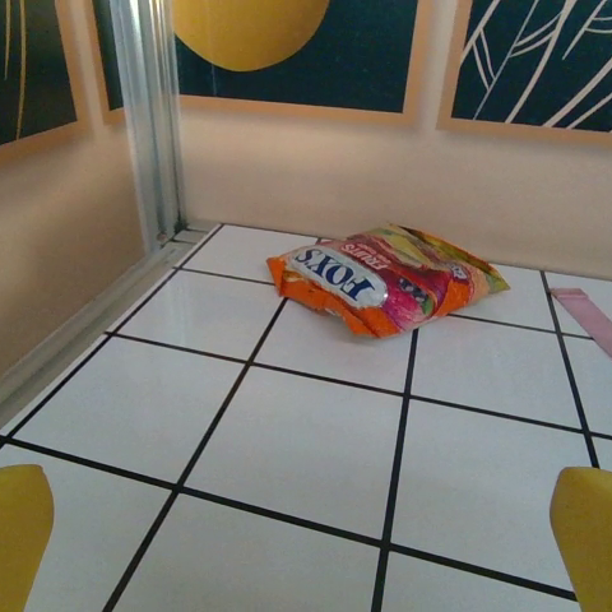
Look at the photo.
By how much should the gripper move forward to bring its tips level with the colourful snack packet (cm)?
25.3 centimeters
Is the colourful snack packet rightward of where the gripper currently is? Answer yes or no.
Yes
